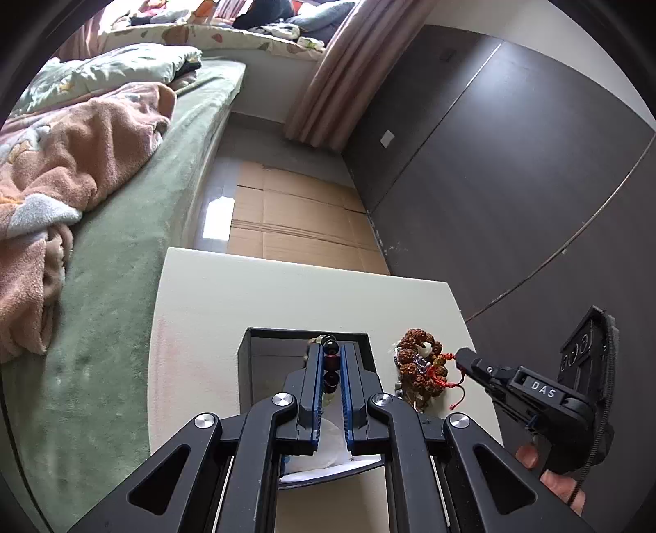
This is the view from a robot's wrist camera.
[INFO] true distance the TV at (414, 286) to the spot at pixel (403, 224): TV not found.
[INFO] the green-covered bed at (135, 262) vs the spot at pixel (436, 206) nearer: The green-covered bed at (135, 262).
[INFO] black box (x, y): (262, 369)
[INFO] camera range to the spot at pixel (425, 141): 93.3 centimetres.
